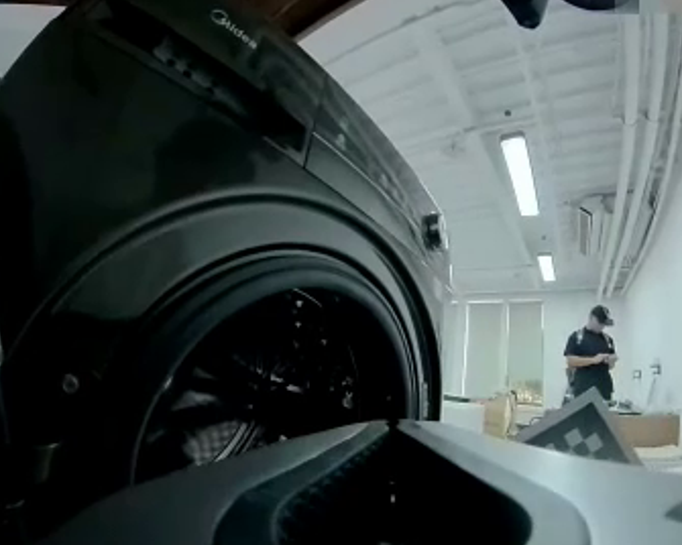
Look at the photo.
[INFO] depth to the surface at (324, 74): 12 in
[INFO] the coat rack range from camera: not visible
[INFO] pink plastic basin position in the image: no pink plastic basin in this image
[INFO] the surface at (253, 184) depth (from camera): 9 in
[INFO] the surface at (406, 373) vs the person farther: the person
